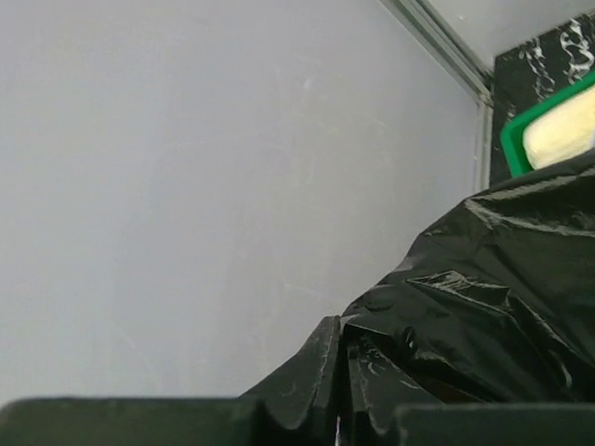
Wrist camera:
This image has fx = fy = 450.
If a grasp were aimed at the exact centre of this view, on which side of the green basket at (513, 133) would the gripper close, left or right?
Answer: Left
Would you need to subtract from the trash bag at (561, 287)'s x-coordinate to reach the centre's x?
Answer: Yes
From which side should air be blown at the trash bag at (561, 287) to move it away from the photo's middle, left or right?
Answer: Left
